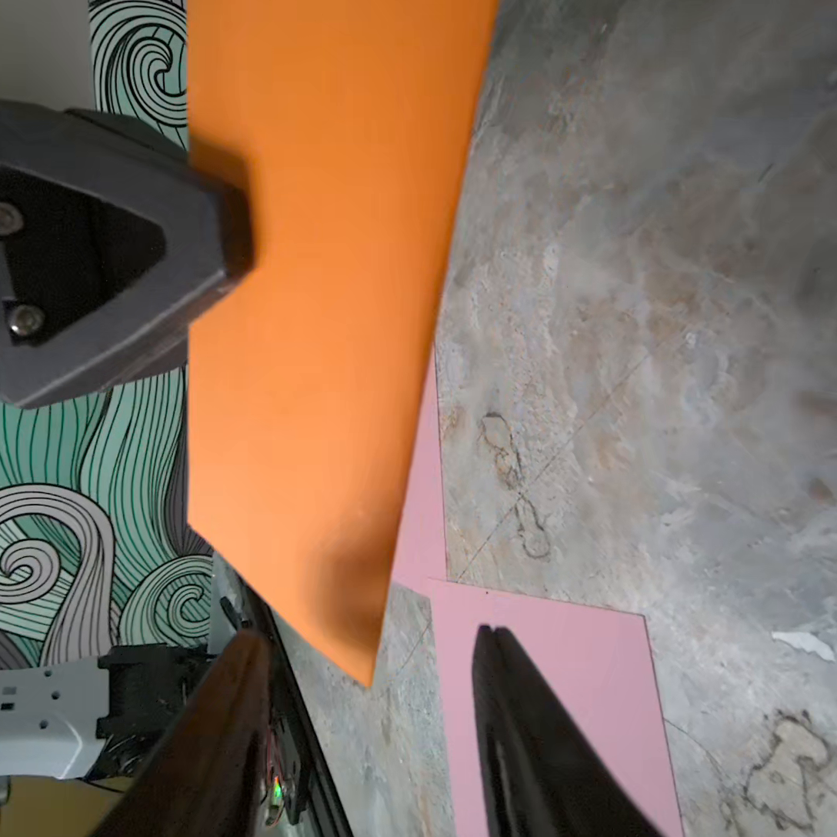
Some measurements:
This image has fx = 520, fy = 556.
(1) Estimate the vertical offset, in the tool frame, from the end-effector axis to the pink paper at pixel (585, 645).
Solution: down by 5.7 cm
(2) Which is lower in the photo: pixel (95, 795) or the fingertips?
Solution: pixel (95, 795)
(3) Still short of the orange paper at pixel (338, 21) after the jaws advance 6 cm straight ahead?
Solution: no
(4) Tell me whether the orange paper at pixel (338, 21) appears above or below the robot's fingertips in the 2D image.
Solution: above
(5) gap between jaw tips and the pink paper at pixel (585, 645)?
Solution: ~10.4 cm
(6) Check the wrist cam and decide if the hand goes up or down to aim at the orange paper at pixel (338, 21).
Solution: up
